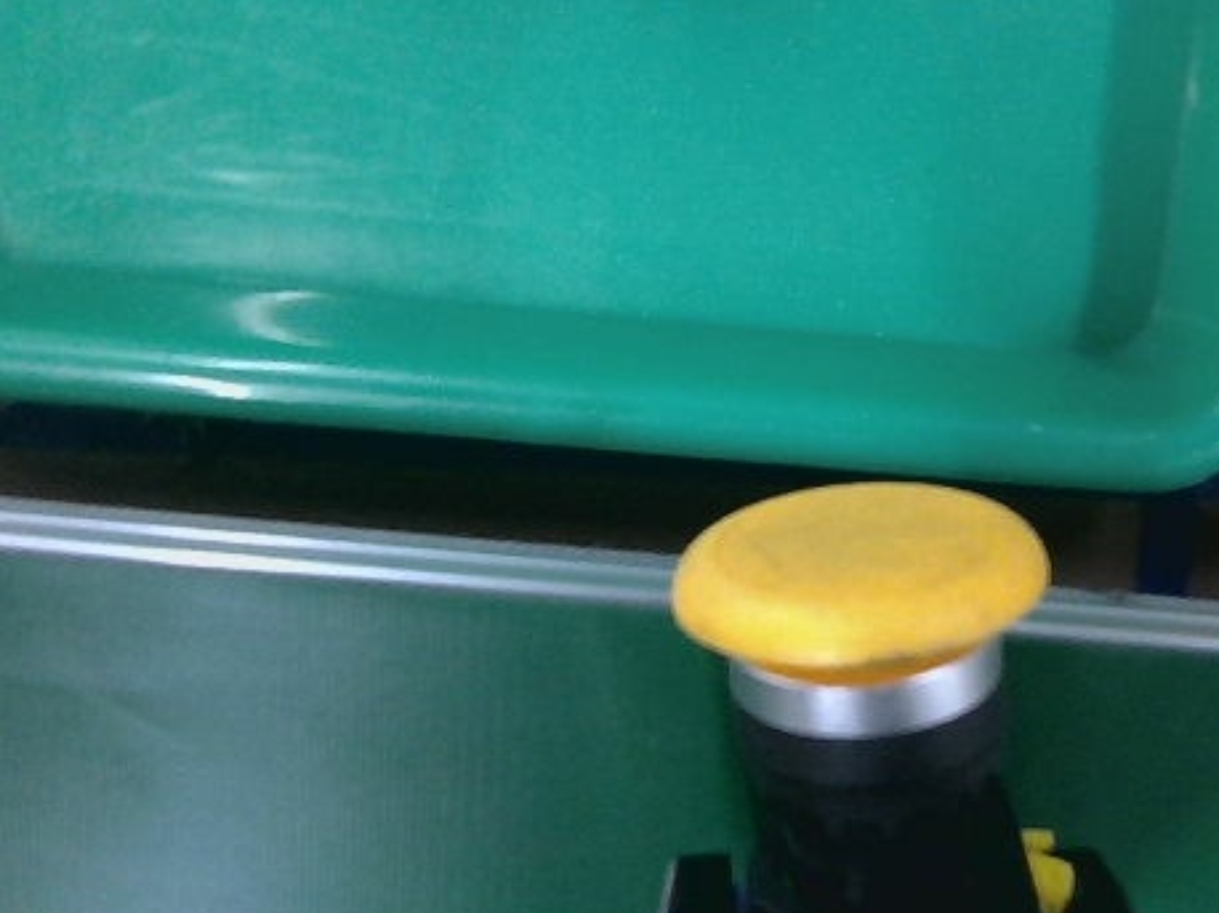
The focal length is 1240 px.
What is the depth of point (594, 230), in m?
0.219
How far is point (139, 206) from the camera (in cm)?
21.6
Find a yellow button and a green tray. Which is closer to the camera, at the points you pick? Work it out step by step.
Yellow button: pixel (869, 581), depth ≈ 13.1 cm
Green tray: pixel (845, 155), depth ≈ 21.8 cm
Compare the depths: 13.1 < 21.8
Closer to the camera: yellow button
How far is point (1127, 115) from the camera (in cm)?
21.9
